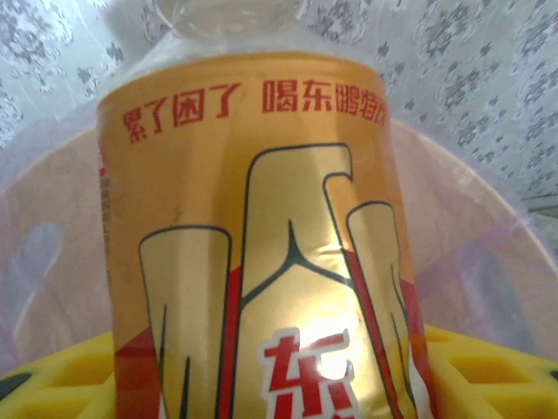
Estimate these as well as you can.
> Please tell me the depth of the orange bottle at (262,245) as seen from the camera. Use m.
0.056 m
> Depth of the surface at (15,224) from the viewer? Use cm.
14.9 cm
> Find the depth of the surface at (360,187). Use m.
0.061 m
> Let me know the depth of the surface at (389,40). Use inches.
12.2 in
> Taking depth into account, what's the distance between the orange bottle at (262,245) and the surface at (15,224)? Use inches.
5.8 in
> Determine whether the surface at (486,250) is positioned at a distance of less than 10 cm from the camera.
Nope
